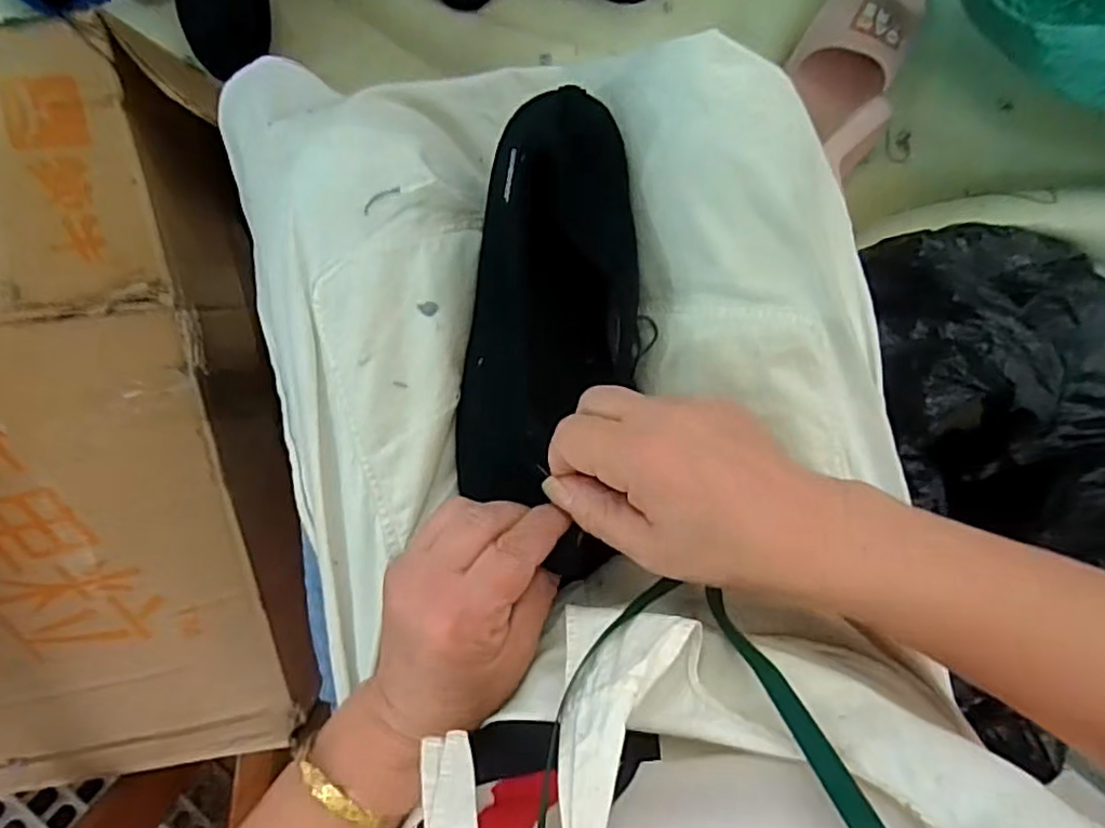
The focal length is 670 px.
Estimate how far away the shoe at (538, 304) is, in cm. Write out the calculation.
Edge pixels: (607, 109), (544, 567)
Physical span across the view ≈ 23.6 cm
Span in pixels = sqrt((607 - 544)^2 + (567 - 109)^2) = 462 px
Depth = focal length * physical span / span in pixels = 670 * 23.6 / 462 = 34.2 cm
